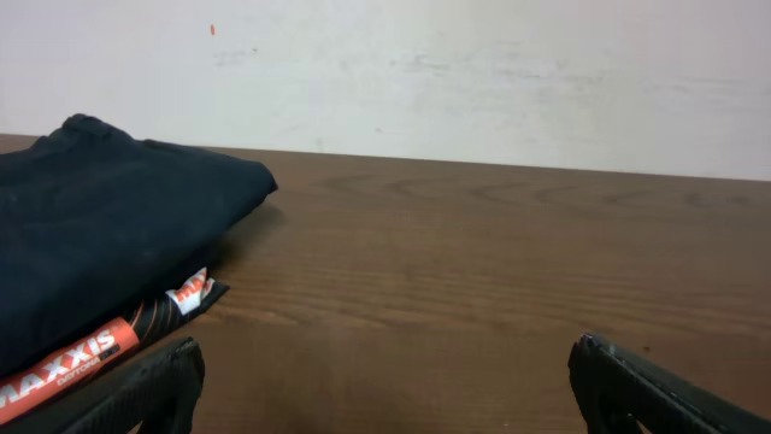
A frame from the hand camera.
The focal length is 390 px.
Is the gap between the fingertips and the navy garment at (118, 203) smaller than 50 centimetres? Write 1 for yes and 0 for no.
1
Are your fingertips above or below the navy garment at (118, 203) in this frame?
below
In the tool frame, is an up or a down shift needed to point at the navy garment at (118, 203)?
down
